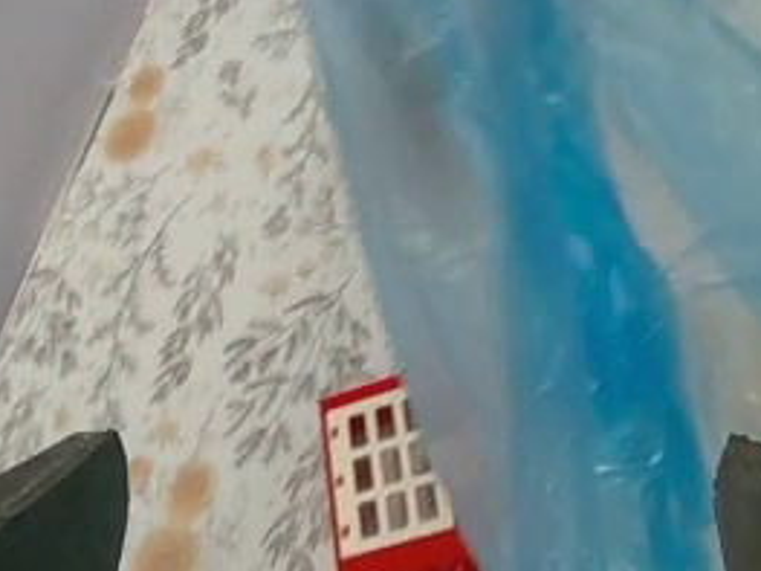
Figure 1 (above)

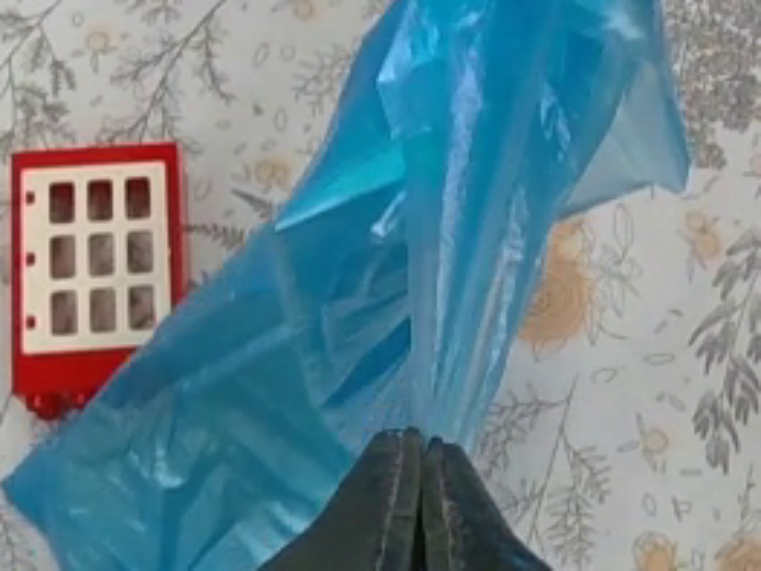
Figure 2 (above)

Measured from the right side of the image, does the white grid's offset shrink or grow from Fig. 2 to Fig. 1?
Shrink.

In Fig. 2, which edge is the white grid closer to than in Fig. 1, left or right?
Left.

